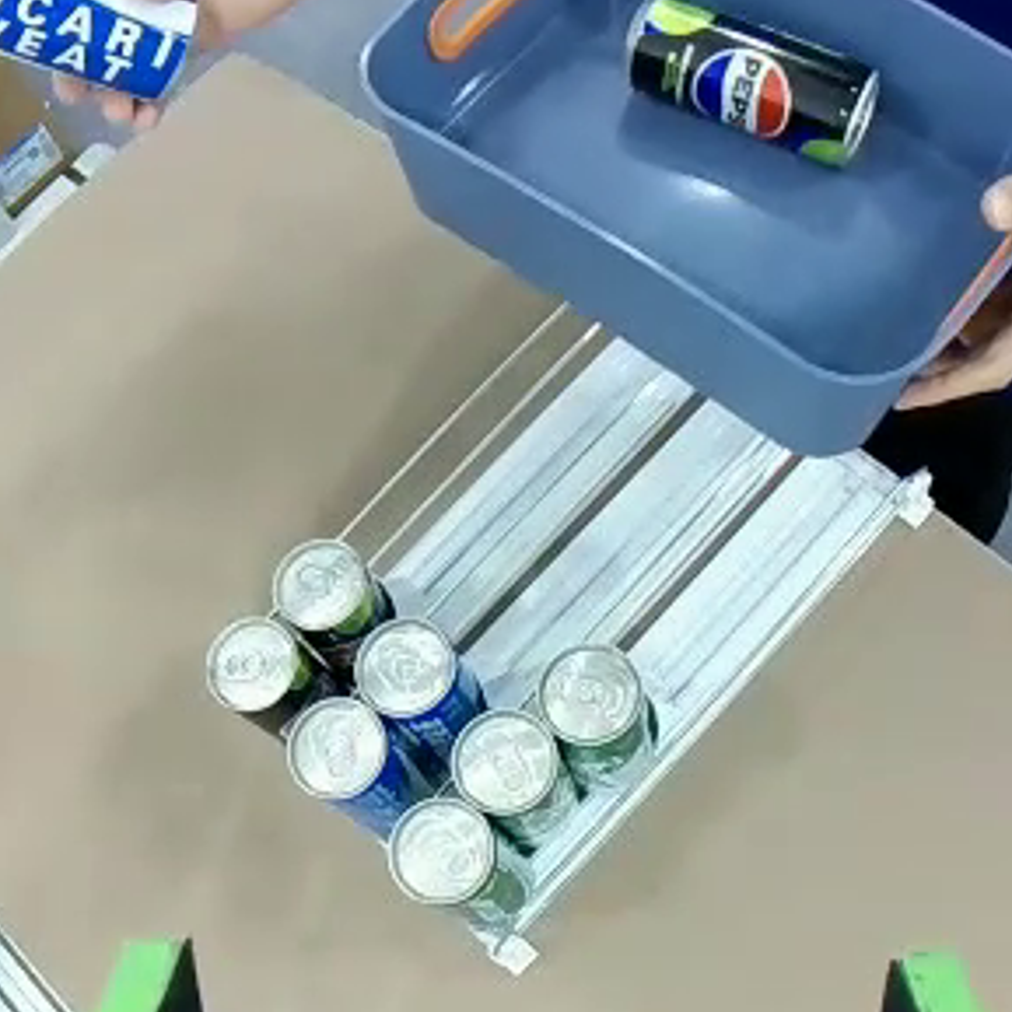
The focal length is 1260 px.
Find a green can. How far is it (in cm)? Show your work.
Location: (597, 702)
Endpoints: (557, 736), (641, 694)
Span in the image = sqrt((641 - 557)^2 + (736 - 694)^2) = 94 px
Actual span ≈ 4.5 cm
Depth = focal length * actual span / span in the image = 1260 * 4.5 / 94 = 60.3 cm
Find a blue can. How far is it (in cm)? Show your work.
Location: (348, 761)
Endpoints: (323, 796), (387, 732)
Span in the image = sqrt((387 - 323)^2 + (796 - 732)^2) = 91 px
Actual span ≈ 4.5 cm
Depth = focal length * actual span / span in the image = 1260 * 4.5 / 91 = 62.3 cm
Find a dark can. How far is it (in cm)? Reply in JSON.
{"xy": [751, 78], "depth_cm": 54.0}
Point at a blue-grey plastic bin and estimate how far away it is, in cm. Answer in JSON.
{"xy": [789, 281], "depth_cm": 56.2}
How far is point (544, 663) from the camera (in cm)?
75.8
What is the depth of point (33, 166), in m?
2.019
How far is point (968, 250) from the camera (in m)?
0.541
